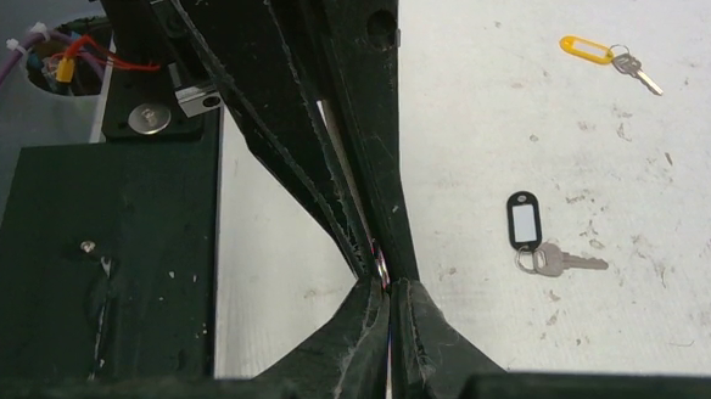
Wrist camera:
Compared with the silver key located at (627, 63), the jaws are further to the left in the image.
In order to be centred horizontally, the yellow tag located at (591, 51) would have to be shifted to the left.
